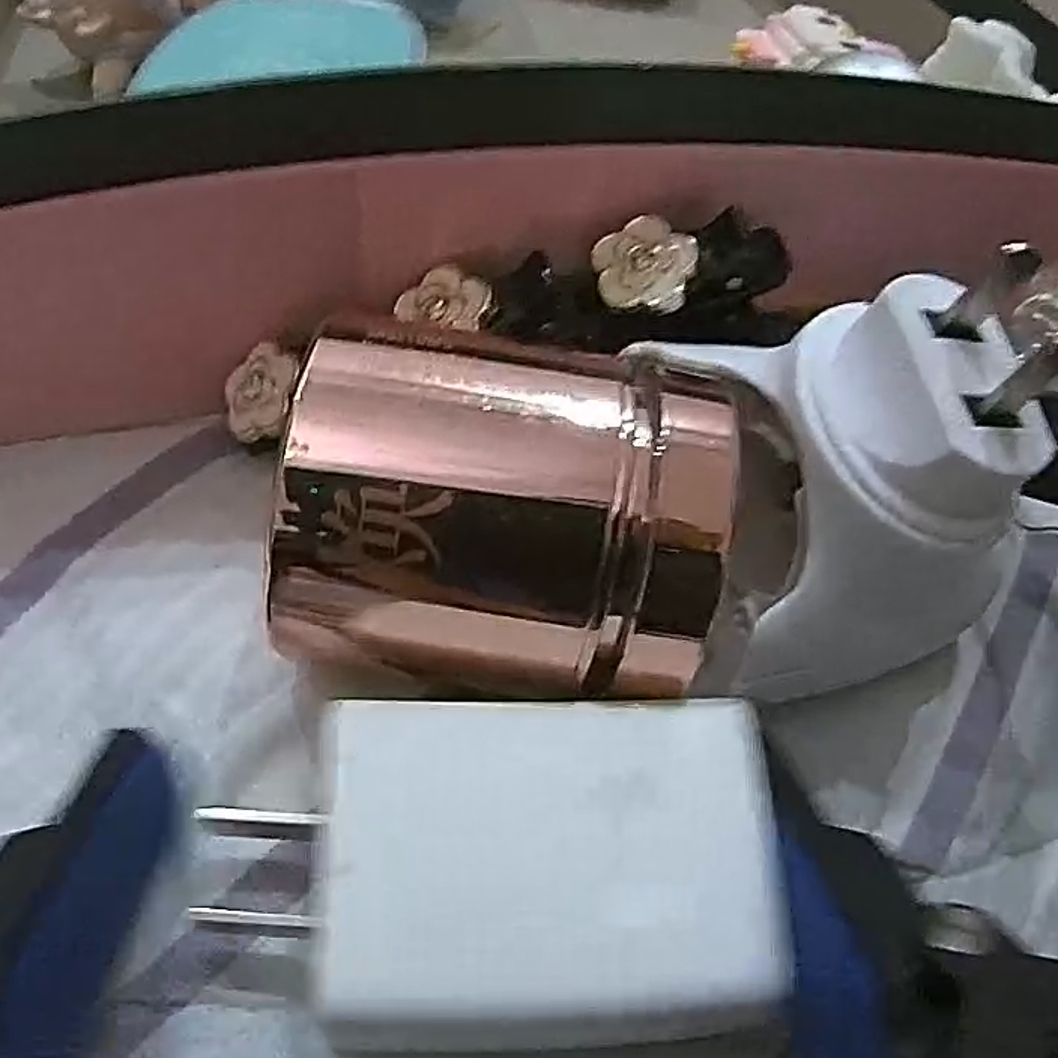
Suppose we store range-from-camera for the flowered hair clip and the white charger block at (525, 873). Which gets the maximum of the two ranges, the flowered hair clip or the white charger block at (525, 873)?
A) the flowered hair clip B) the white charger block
A
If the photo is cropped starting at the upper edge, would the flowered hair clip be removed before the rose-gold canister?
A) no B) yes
B
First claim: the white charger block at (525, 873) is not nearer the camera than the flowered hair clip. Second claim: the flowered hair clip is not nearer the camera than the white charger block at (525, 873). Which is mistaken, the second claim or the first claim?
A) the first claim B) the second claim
A
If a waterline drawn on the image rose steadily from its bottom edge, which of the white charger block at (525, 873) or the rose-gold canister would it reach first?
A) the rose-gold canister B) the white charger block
B
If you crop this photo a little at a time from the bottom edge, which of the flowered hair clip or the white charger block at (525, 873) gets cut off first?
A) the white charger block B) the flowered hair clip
A
